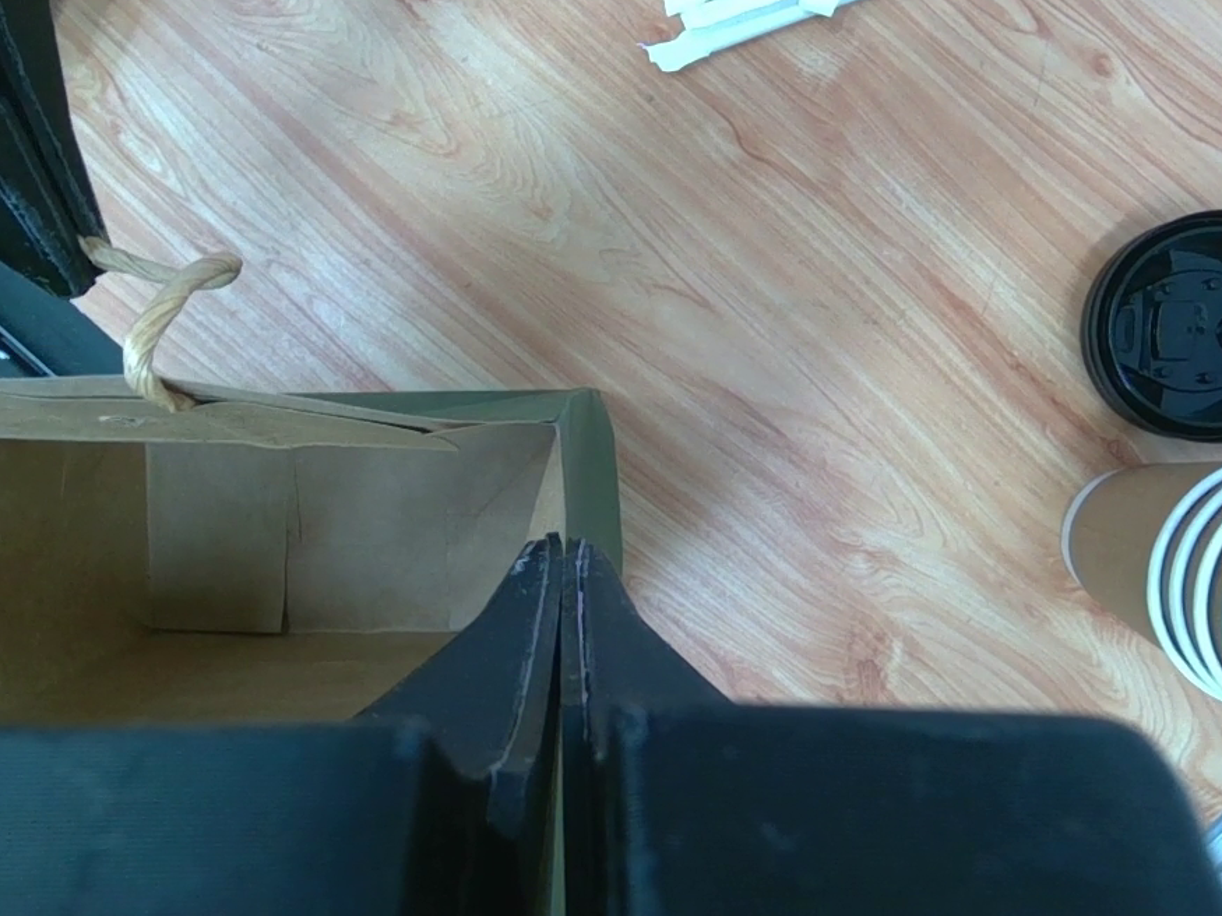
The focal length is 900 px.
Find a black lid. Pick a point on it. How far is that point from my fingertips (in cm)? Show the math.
Where the fingertips would meet: pixel (557, 562), depth ≈ 14.9 cm
Black lid: pixel (1215, 299), depth ≈ 36.3 cm
Ahead = object depth − fingertip depth = 36.3 − 14.9 = 21.4 cm
Right of the fingertips ≈ 26.7 cm
Down from the fingertips ≈ -8.2 cm
Distance = √(ahead² + right² + down²) = √(21.4² + 26.7² + (-8.2)²) = 35.2 cm
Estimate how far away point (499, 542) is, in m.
0.401
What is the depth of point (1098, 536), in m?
0.351
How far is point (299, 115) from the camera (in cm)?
39.7
